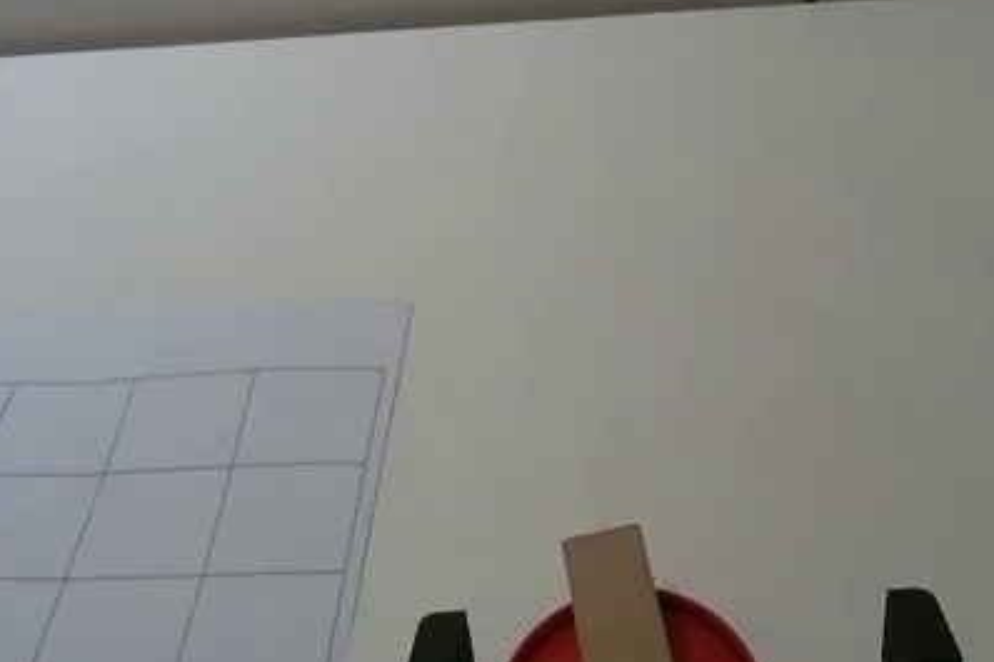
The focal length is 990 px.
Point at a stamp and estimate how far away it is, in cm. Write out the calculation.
Location: (623, 650)
Endpoints: (582, 661), (668, 644)
Size in the image = √((668 − 582)² + (661 − 644)²) = 88 px
Physical size ≈ 1.9 cm
Distance = focal length × physical size / size in the image = 990 × 1.9 / 88 = 21.4 cm
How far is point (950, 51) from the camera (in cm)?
36.7
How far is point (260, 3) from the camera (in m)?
0.40
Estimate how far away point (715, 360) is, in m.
0.30
